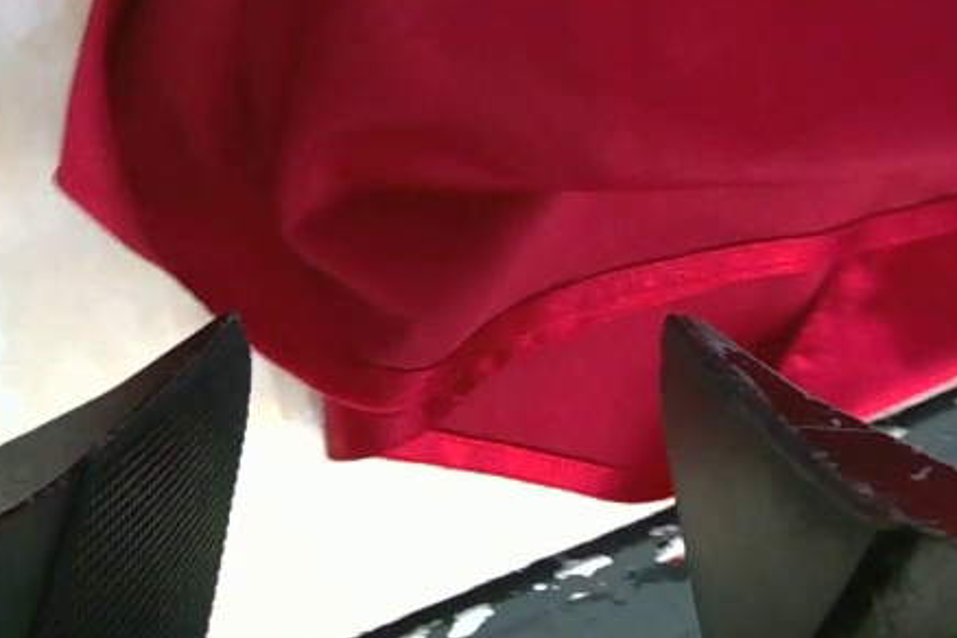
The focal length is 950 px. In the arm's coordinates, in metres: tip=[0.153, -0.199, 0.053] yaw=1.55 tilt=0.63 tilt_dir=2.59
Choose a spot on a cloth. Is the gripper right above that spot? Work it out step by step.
Cloth: pixel (641, 9)
Spot straight below the gripper: (408, 284)
Offset right in the image ≈ 0.041 m
Offset up in the image ≈ 0.048 m
Image right, in the arm's axes = (cos(yaw), sin(yaw)) = (cos(1.55), sin(1.55)) = (0.021, 1.000)
Image up, in the arm's axes = (-sin(yaw), cos(yaw)) = (-1.000, 0.021)
Move = offset right × image right + offset up × image up = 0.041 × (0.021, 1.000) + 0.048 × (-1.000, 0.021) = (-0.047, 0.042) m
New position = tip + move = (0.153, -0.199) + (-0.047, 0.042) = (0.106, -0.157) m
Length of the move = √((-0.047)² + 0.042²) = 0.063 m
Lined up (within 0.02 m)? 0.063 ≥ 0.02, so no
